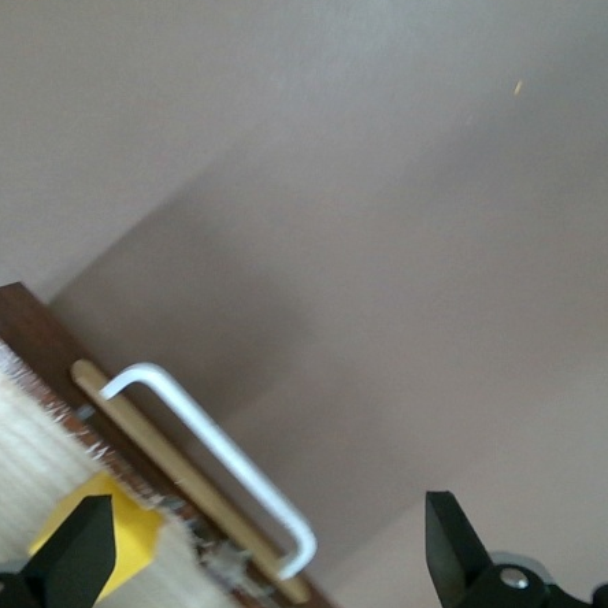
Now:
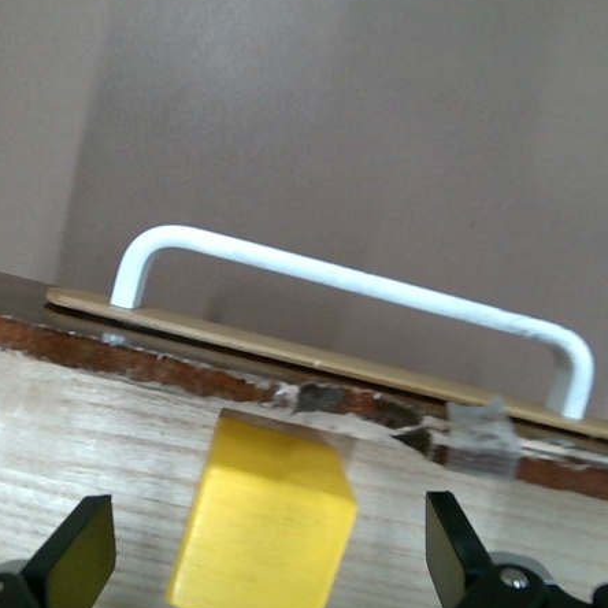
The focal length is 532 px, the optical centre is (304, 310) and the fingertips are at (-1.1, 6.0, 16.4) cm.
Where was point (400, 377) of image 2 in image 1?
[217, 507]
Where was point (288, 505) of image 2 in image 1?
[120, 540]
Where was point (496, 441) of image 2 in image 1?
[229, 573]
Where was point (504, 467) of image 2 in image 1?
[225, 587]
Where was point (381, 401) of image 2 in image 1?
[194, 523]
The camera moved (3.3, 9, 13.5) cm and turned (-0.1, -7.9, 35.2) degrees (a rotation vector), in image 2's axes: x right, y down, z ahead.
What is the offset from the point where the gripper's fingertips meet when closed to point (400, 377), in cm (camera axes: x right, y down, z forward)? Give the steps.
Match in image 1: (217, 507)
Lens distortion: small
Corrected for the turn = (217, 507) rotated by (0.1, 7.9, -35.2) degrees = (416, 499)
Shift in y = 499 - 377 = 122 px
Pixels from centre = 499 - 310 = 189 px
Depth = (focal length · move down - pixels from centre · move ahead) / shift = (532 · 9 - 189 · 13.5) / 122 = (4788 - 2551.5) / 122 = 2236.5 / 122 = 18.3 cm
Right of the camera = (x - centre x) · depth / focal length = (400 - 304) · 18.3 / 532 = 3.3 cm
Down from the camera = (y - centre y) · depth / focal length = (377 - 310) · 18.3 / 532 = 2.3 cm
Offset = (right, down, depth) - fingertips = (3.3, 2.3, 18.3) - (-1.1, 6.0, 16.4) = (4.4, -3.7, 1.9) cm
Between the fingers? no
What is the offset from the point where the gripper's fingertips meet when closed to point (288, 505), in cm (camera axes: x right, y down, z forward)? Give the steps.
Match in image 1: (120, 540)
Lens distortion: small
Corrected for the turn = (120, 540) rotated by (0.1, 7.9, -35.2) degrees = (355, 576)
Shift in y = 576 - 505 = 71 px
Pixels from centre = 576 - 310 = 266 px
Depth = (focal length · move down - pixels from centre · move ahead) / shift = (532 · 9 - 266 · 13.5) / 71 = (4788 - 3591) / 71 = 1197 / 71 = 16.9 cm
Right of the camera = (x - centre x) · depth / focal length = (288 - 304) · 16.9 / 532 = -0.5 cm
Down from the camera = (y - centre y) · depth / focal length = (505 - 310) · 16.9 / 532 = 6.2 cm
Offset = (right, down, depth) - fingertips = (-0.5, 6.2, 16.9) - (-1.1, 6.0, 16.4) = (0.6, 0.2, 0.5) cm
Between the fingers? yes
